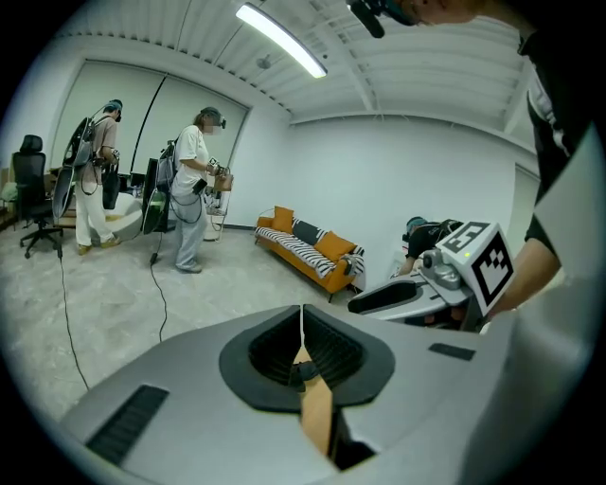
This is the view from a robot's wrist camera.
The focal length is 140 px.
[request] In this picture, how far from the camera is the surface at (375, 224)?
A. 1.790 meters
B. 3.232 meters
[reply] A
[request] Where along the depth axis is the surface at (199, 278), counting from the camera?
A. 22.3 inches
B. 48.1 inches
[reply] B
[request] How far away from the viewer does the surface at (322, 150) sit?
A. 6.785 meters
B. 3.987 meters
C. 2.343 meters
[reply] C
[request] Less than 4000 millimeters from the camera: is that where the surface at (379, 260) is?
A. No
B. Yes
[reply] B
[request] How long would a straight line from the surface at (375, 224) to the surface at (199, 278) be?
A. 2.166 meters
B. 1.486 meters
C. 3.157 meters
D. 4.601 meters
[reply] A
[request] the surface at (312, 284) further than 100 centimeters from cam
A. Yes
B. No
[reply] A
